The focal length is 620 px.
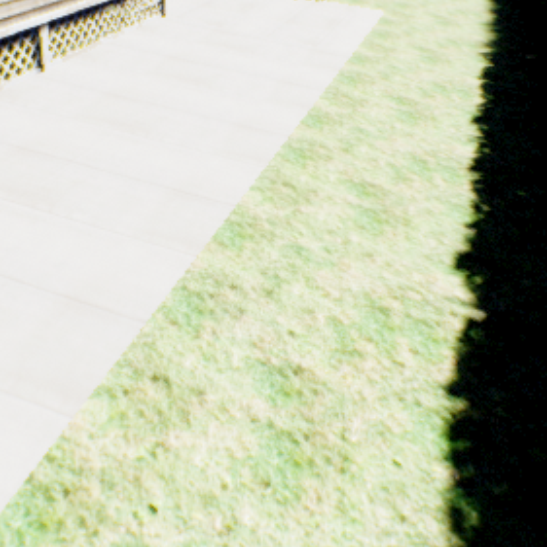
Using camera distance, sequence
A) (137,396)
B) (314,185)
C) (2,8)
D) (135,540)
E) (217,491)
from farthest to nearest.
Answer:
1. (2,8)
2. (314,185)
3. (137,396)
4. (217,491)
5. (135,540)

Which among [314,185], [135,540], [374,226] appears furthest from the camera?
[314,185]

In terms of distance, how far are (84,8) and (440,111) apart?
739 cm

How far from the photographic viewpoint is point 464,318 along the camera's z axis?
698 cm

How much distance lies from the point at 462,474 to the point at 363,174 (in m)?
5.10

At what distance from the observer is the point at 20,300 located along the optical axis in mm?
6349

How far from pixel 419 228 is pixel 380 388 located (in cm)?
301

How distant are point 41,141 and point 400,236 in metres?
5.41

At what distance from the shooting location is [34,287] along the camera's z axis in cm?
653

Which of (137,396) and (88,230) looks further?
(88,230)

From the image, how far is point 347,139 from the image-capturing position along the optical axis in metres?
10.4

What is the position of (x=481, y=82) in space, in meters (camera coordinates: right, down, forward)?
(4.68, -4.34, 13.63)

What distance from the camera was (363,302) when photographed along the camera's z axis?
275 inches

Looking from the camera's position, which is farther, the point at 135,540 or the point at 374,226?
the point at 374,226

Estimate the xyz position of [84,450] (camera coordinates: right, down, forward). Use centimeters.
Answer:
(-149, 135, 513)

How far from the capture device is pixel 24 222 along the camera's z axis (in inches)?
291

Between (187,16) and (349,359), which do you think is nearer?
(349,359)

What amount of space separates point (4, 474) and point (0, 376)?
0.99 metres

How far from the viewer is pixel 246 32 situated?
582 inches

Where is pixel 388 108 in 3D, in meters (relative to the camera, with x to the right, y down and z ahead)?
(2.22, -3.25, 11.75)

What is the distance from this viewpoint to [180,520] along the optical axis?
479cm

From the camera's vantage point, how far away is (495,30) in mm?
17750

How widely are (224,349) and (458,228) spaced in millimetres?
3981
